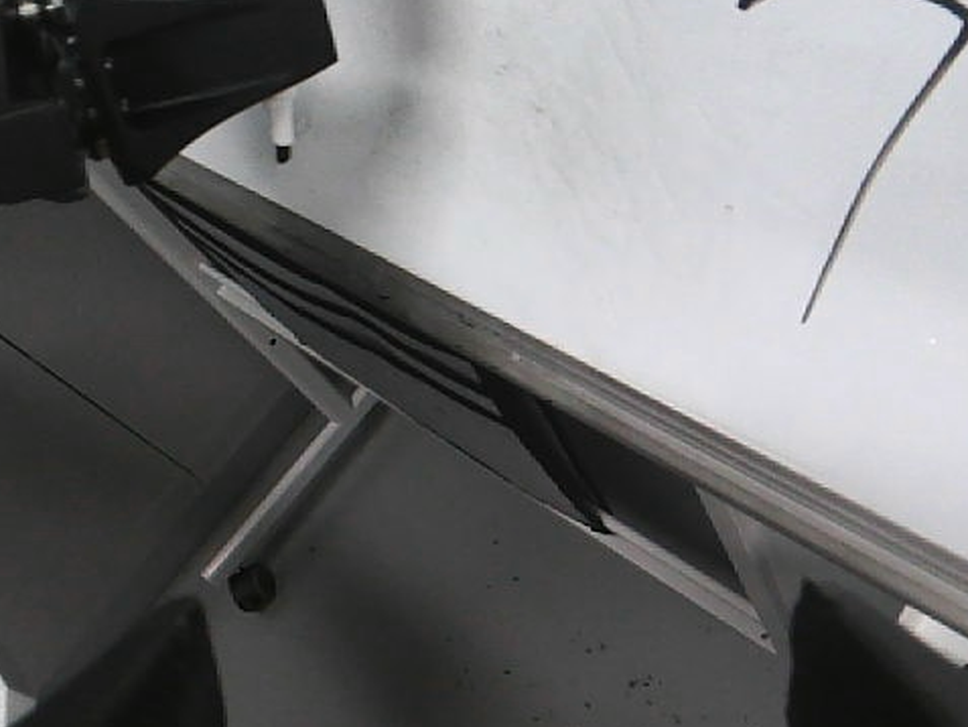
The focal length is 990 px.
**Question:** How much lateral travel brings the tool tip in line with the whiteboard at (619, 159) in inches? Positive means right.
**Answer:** 1.6

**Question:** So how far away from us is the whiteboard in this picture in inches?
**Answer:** 11.9

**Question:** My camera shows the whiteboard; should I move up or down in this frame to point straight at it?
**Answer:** up

